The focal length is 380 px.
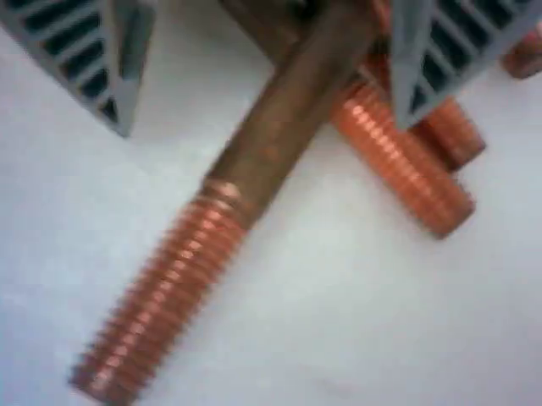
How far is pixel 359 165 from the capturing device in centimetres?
13.1

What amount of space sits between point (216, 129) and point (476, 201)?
0.298 feet

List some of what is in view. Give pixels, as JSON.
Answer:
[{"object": "bolt", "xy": [255, 178]}]

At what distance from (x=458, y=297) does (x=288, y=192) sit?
73mm

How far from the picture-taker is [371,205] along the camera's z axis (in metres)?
0.136

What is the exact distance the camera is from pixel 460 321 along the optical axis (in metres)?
0.144

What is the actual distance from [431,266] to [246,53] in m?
0.098

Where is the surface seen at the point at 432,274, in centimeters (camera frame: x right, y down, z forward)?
(6.2, 2.8, 14.0)

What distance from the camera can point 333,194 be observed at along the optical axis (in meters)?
0.138

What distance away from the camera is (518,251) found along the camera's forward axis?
13.0 cm

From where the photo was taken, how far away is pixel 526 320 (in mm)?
138

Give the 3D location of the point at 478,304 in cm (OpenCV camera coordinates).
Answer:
(7.8, 3.9, 14.0)

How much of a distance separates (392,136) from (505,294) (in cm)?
7.6

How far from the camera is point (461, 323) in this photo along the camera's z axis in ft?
0.474

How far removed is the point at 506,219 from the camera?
0.127m
